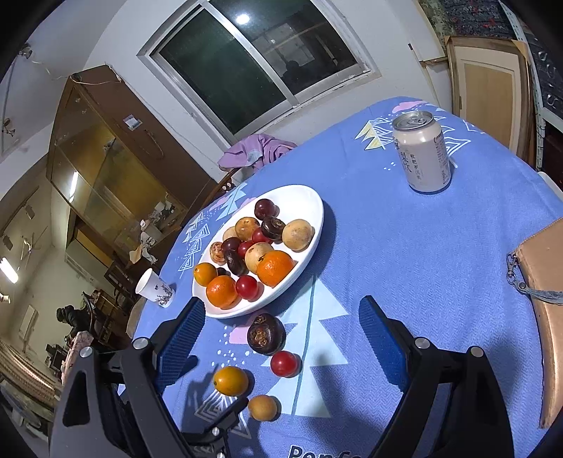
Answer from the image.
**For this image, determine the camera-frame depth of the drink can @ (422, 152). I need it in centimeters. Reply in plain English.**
The scene depth at the drink can @ (422, 152) is 18.4 cm.

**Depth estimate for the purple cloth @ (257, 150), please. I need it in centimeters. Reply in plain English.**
The purple cloth @ (257, 150) appears at a camera distance of 107.8 cm.

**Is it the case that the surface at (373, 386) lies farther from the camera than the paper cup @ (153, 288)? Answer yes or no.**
no

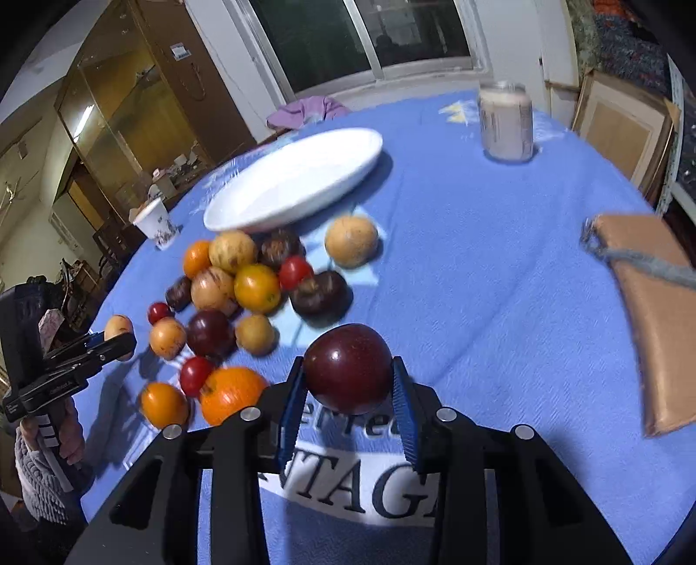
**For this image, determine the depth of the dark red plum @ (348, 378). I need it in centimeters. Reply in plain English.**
The scene depth at the dark red plum @ (348, 378) is 10.0 cm.

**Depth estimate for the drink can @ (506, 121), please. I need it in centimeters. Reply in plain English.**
The drink can @ (506, 121) appears at a camera distance of 19.8 cm.

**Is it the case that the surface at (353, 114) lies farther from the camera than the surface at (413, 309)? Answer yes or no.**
yes

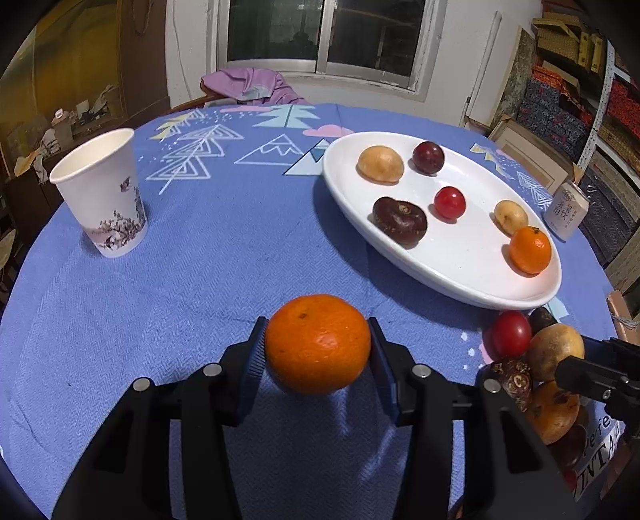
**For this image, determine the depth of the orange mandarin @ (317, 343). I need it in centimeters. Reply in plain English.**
The scene depth at the orange mandarin @ (317, 343) is 9.0 cm.

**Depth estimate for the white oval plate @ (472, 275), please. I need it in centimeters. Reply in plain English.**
The white oval plate @ (472, 275) appears at a camera distance of 16.1 cm.

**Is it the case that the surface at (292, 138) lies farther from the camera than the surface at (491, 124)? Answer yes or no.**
no

